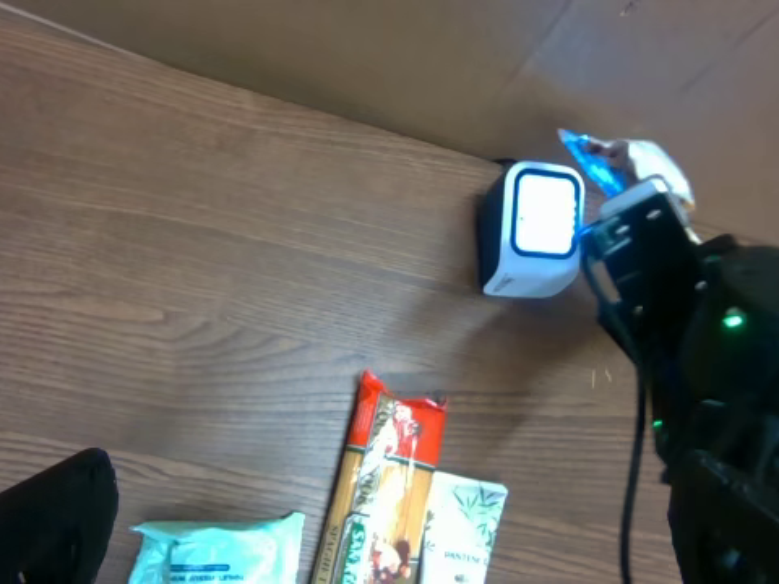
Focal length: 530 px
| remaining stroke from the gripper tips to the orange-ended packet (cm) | 28 |
